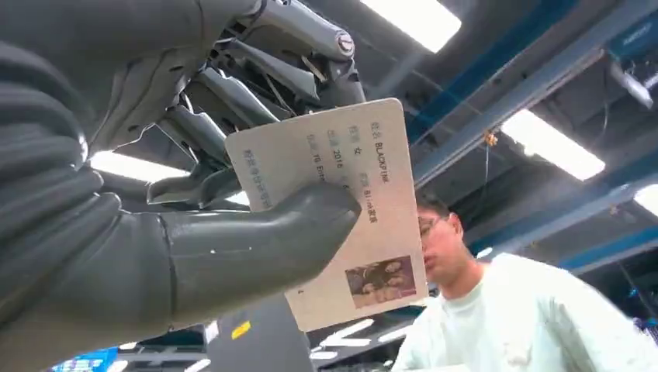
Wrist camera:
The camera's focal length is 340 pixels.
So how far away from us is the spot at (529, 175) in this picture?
301.5 centimetres
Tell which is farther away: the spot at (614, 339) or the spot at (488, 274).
The spot at (488, 274)
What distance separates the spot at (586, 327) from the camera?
57.6 centimetres
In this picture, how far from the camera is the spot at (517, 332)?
64.5 centimetres
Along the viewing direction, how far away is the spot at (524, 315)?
65.3 centimetres
